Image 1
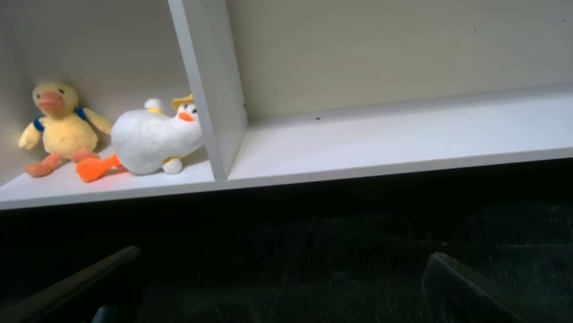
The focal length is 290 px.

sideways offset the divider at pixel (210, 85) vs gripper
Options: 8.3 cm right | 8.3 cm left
8.3 cm left
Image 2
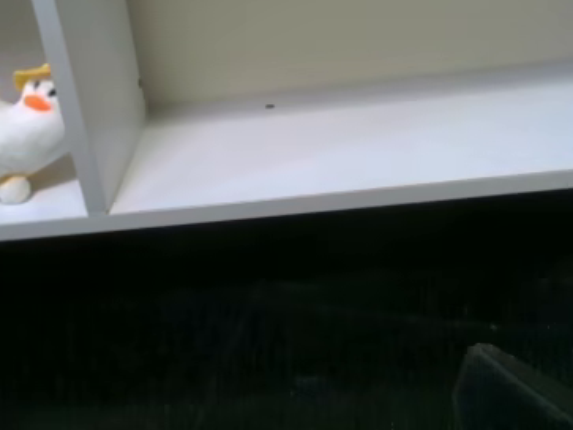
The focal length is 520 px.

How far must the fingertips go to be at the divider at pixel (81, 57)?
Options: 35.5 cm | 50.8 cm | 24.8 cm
24.8 cm
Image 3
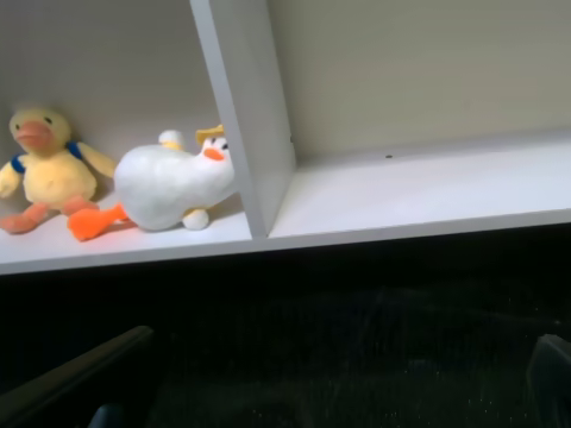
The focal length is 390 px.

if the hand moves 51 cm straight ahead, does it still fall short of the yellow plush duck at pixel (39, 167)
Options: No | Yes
No
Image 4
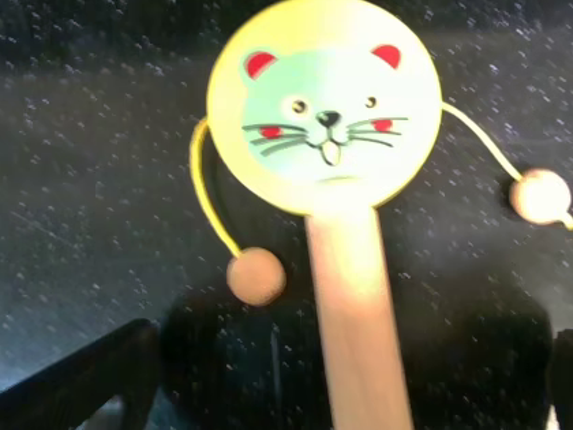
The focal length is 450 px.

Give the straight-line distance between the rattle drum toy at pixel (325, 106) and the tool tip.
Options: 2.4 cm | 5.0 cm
5.0 cm
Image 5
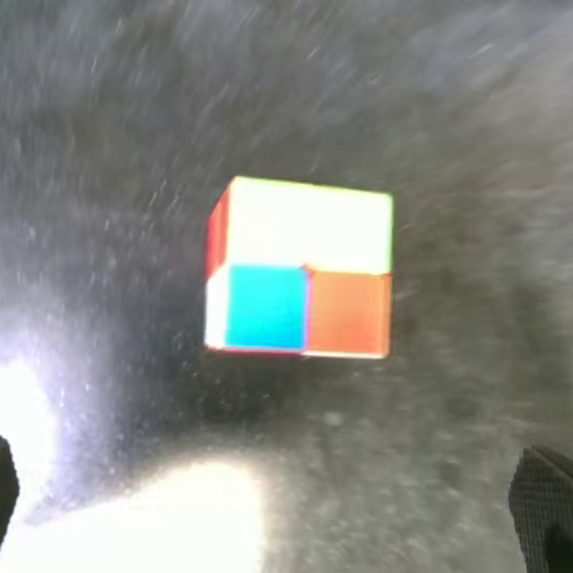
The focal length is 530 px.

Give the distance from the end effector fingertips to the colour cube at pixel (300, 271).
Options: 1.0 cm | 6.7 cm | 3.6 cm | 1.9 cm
6.7 cm
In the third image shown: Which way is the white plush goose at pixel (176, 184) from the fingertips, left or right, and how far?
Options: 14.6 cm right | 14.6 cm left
14.6 cm left
